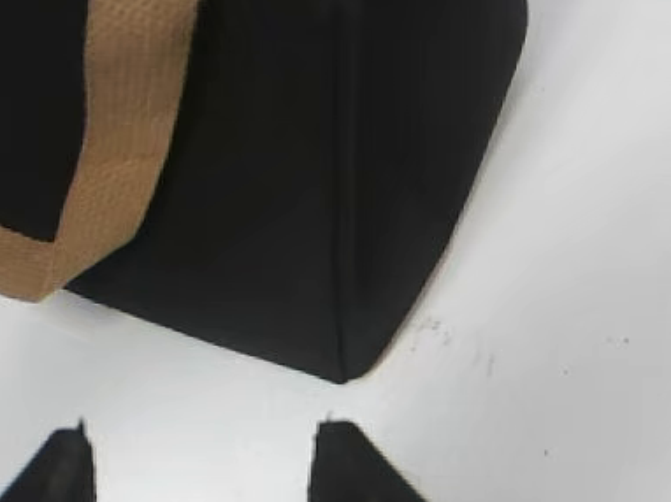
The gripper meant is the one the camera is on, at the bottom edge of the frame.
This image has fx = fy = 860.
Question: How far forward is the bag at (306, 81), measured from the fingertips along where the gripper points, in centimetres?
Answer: 10.0

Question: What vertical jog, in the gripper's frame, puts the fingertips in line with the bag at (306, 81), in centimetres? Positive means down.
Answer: -4.1

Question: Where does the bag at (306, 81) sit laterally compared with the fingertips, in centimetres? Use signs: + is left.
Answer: -2.6

